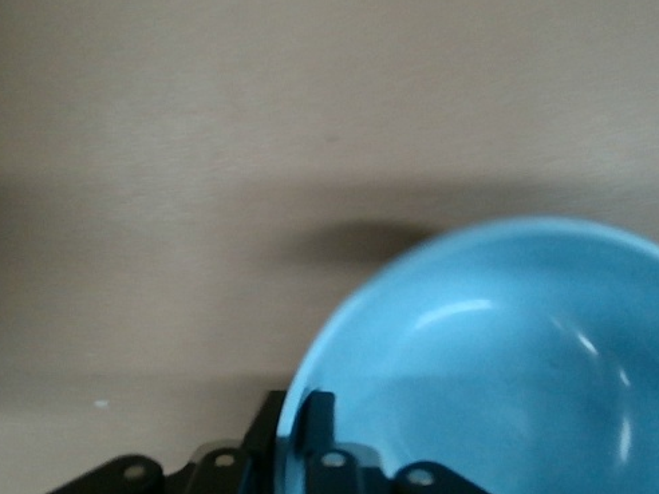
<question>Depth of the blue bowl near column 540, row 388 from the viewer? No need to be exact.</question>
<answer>about 7 inches</answer>
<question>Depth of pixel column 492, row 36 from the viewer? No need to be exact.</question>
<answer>about 7 inches</answer>
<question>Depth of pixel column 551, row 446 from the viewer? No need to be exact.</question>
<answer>about 7 inches</answer>
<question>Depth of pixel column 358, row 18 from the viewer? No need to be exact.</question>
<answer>about 7 inches</answer>
